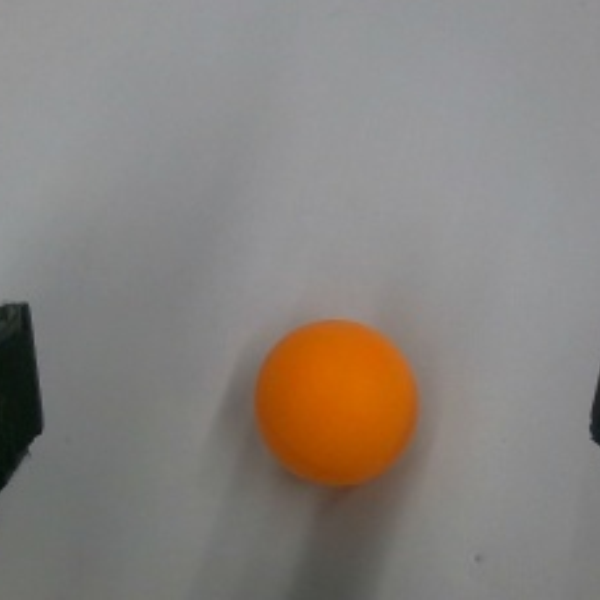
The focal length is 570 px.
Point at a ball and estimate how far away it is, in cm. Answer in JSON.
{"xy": [336, 402], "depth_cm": 12.7}
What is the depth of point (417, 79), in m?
0.199
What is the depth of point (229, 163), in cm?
19.6
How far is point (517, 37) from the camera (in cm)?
20.0
